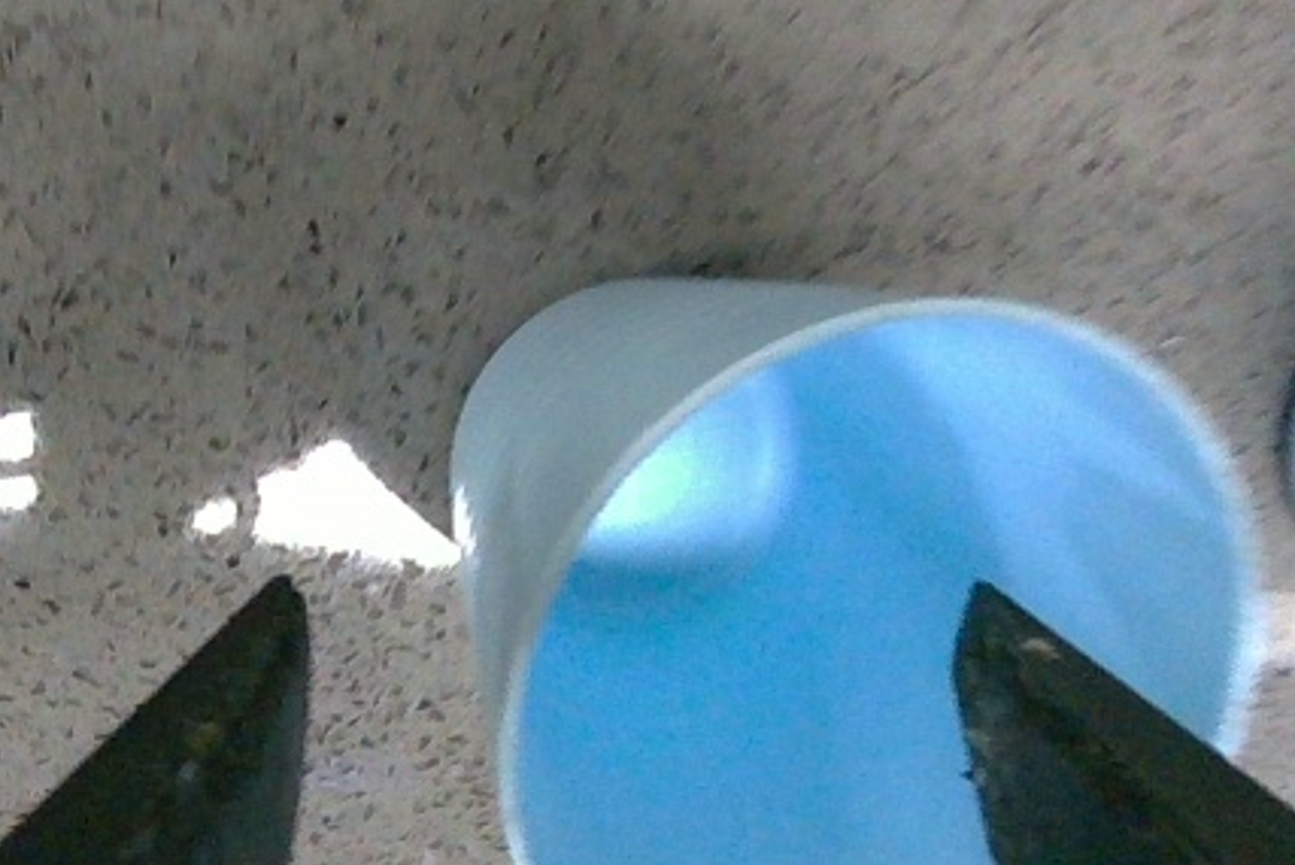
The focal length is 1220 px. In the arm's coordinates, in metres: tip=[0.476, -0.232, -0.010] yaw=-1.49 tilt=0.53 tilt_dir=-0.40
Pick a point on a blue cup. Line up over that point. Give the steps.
Blue cup: at (741, 493)
Going straight down, the gripper lands at: (420, 491)
Error right in the picture ~ 0.049 m
Error up in the picture ~ 0.000 m
Picture right, in the arm's axes = (cos(yaw), sin(yaw)) = (cos(-1.49), sin(-1.49)) = (0.081, -0.997)
Picture up, in the arm's axes = (-sin(yaw), cos(yaw)) = (0.997, 0.081)
Move = error right * picture right + error up * picture up = 0.049 * (0.081, -0.997) + 0.000 * (0.997, 0.081) = (0.004, -0.049) m
Target = tip + move = (0.476, -0.232) + (0.004, -0.049) = (0.480, -0.281) m
Length of the move = sqrt(0.004**2 + (-0.049)**2) = 0.049 m
Lined up before the move (within 0.02 m)? 0.049 >= 0.02, so no
